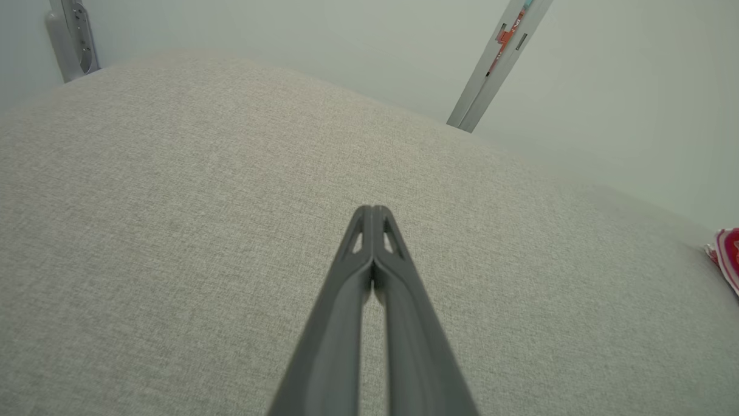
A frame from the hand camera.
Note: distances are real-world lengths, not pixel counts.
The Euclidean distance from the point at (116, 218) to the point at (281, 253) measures 10.6 cm.
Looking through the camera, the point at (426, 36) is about 63.8 cm away.
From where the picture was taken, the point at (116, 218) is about 18.1 cm away.
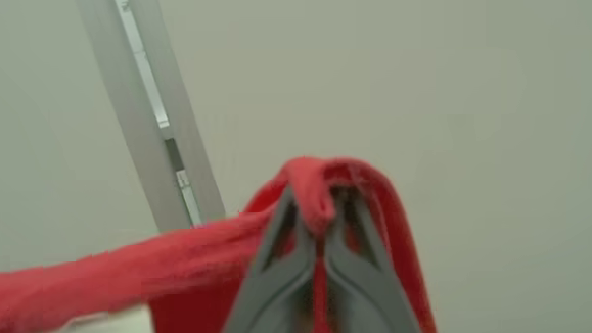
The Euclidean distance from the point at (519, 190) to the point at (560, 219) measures 5.7 cm.
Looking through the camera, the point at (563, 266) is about 56.6 cm away.
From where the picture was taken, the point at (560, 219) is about 55.4 cm away.
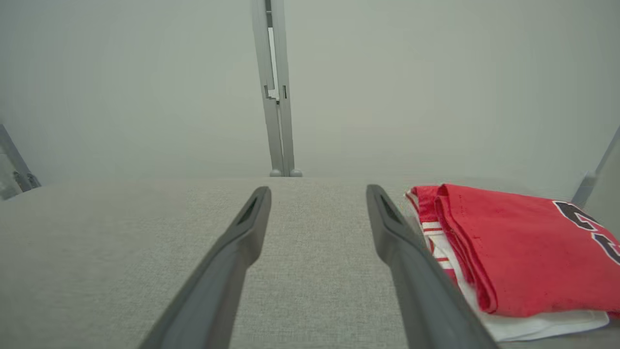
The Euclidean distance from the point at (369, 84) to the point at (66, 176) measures 112.8 cm.
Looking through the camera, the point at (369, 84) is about 64.7 cm away.
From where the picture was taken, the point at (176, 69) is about 66.5 cm away.
